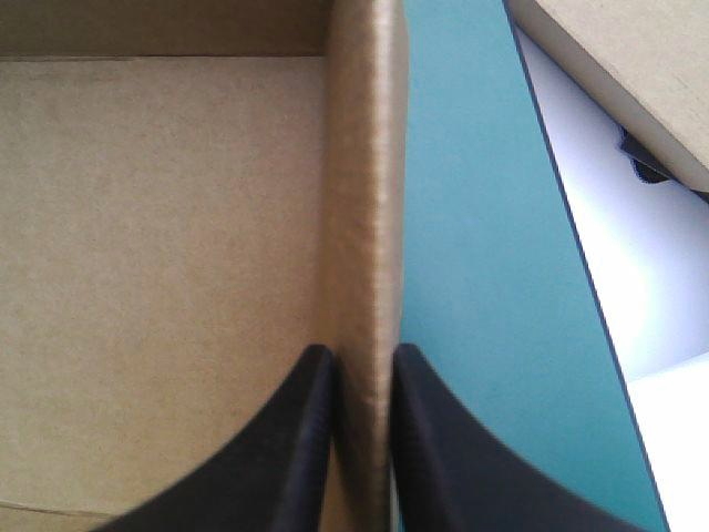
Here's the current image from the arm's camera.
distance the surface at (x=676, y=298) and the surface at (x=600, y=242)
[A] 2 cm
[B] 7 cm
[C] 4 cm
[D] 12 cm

[B]

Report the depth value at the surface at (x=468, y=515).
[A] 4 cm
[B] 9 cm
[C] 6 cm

[C]

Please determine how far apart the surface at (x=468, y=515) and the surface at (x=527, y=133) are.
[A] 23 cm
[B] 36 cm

[A]

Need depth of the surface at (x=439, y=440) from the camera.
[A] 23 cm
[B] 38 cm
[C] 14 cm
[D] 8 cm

[D]

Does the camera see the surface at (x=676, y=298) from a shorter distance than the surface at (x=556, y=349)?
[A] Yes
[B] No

[B]

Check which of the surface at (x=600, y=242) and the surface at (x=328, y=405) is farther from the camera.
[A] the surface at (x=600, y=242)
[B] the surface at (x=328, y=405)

[A]

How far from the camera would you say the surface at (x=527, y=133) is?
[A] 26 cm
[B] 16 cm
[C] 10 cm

[A]

